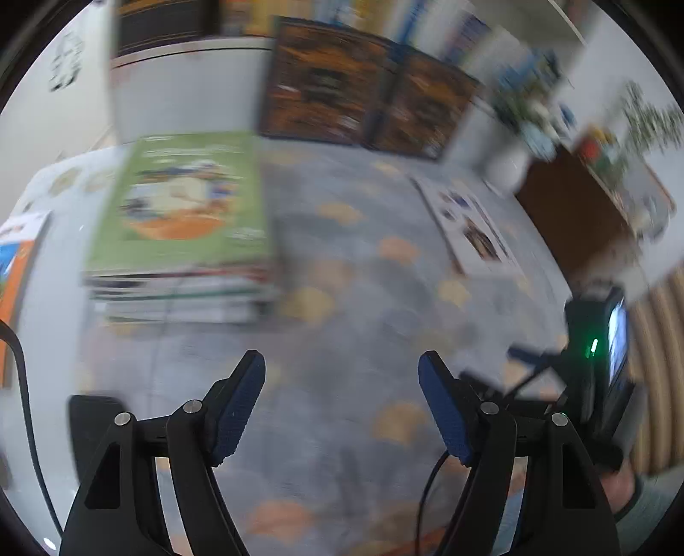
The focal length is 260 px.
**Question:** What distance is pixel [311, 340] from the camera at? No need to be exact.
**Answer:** ~24 centimetres.

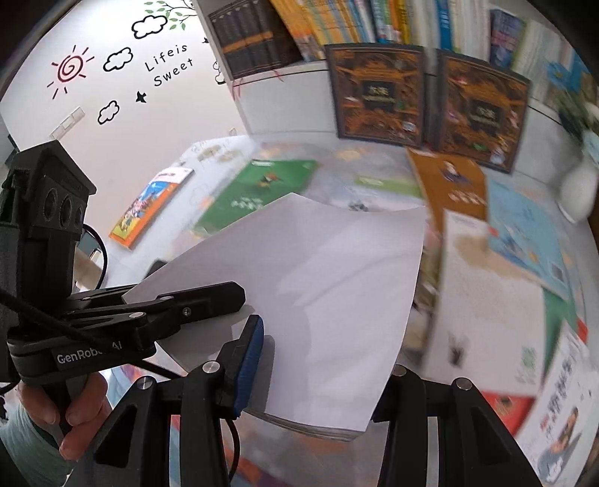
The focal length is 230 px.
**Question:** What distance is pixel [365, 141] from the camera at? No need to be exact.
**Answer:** ~44 centimetres.

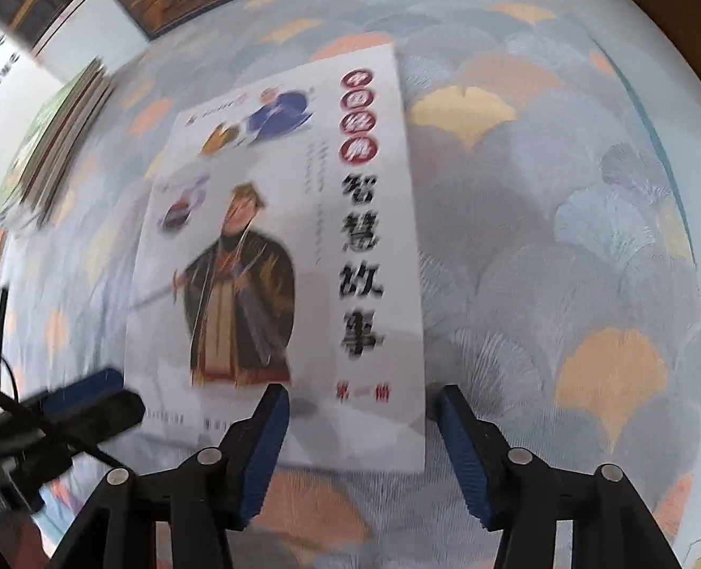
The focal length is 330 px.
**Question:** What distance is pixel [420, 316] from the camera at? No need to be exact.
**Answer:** ~12 centimetres.

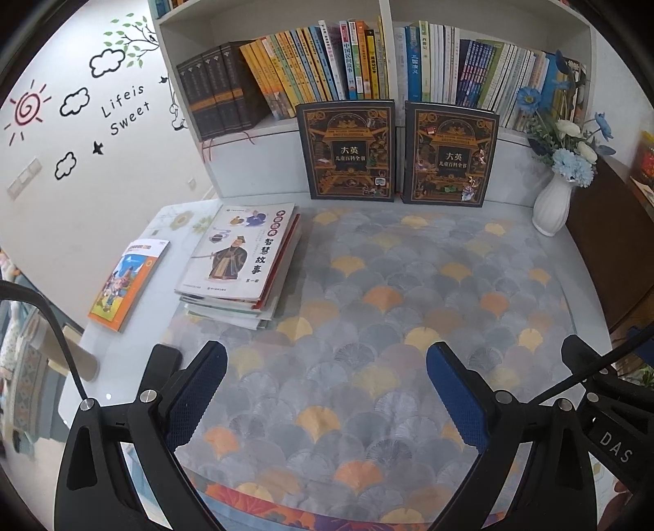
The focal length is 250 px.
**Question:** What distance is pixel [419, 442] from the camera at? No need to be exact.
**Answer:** ~24 centimetres.

